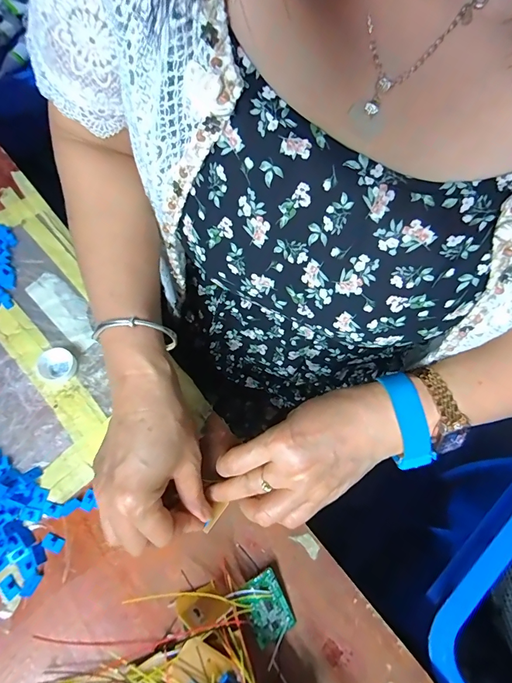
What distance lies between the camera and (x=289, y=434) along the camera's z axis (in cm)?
25.8

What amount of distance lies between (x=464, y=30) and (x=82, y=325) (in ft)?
1.159

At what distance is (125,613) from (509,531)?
12.53 inches

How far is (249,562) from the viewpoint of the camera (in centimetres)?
29.7

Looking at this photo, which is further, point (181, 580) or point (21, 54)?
point (21, 54)

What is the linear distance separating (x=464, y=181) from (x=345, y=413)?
158mm

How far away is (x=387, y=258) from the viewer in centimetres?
20.5

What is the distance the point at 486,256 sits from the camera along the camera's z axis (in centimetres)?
19.5

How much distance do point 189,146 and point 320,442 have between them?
0.198 meters

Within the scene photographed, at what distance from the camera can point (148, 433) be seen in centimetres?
24.9

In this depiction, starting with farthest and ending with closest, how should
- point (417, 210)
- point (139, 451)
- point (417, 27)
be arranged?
point (139, 451) > point (417, 210) > point (417, 27)

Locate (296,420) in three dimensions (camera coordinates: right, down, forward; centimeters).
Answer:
(2.8, 5.5, 26.6)

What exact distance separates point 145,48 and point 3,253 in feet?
0.989

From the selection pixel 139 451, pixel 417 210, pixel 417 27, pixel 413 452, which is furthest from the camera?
pixel 413 452

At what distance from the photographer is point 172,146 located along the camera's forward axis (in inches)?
8.07

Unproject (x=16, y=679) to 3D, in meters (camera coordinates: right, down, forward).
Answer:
(-0.171, 0.240, 0.269)

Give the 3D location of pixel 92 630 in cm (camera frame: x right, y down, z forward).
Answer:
(-12.1, 21.5, 28.1)

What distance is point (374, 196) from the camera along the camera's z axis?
192mm

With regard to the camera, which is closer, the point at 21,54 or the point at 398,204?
the point at 398,204

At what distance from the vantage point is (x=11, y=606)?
285 mm

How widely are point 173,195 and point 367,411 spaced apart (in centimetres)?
19.1

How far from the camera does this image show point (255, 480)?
0.274 m

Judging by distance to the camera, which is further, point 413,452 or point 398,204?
point 413,452
